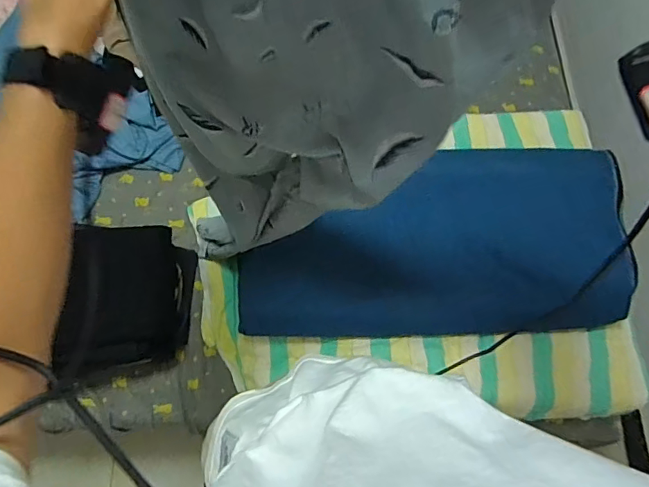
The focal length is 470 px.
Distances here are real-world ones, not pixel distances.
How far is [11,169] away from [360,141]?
391mm

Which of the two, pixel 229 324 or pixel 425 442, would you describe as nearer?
pixel 425 442

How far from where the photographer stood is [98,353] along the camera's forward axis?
1.026 m

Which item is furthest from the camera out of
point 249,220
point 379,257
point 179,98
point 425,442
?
point 379,257

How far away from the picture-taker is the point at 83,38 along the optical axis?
28.5 centimetres

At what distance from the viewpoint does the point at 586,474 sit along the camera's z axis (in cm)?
33.9

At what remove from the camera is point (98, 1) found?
0.939ft

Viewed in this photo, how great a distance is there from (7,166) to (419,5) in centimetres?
32.4

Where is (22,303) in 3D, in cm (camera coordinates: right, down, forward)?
(-18.4, 3.6, 27.3)

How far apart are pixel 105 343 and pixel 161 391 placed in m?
0.168

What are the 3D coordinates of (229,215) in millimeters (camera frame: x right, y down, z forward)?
(-174, -53, 832)

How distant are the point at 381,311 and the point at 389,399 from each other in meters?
0.709

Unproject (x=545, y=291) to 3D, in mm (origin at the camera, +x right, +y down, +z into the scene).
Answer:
(470, 96, 1061)

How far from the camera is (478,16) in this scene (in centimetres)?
38.6

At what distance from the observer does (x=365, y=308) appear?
1.110 m

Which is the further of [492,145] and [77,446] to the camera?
[77,446]

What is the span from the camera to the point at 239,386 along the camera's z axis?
1064mm

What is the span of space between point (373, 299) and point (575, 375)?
439 mm

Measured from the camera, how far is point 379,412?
40.0 centimetres

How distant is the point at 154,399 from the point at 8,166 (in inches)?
36.33

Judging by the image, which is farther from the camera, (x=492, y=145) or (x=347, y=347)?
(x=492, y=145)

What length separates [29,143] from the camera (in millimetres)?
268

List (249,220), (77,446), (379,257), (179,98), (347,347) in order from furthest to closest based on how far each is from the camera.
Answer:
1. (77,446)
2. (379,257)
3. (347,347)
4. (249,220)
5. (179,98)
